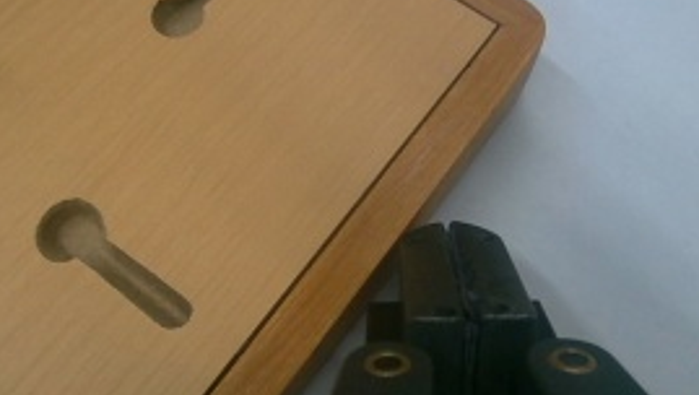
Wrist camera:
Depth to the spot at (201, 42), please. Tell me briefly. Depth: 11.7 cm.
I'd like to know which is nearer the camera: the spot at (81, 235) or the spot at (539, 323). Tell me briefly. The spot at (539, 323) is closer to the camera.
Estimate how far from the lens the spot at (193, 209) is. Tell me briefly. I'd estimate 9.9 cm.
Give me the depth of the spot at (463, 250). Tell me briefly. The depth is 9.2 cm.
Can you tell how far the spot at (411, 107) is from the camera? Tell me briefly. About 10.2 cm from the camera.
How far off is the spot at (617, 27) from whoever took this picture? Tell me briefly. It's 13.9 cm away.
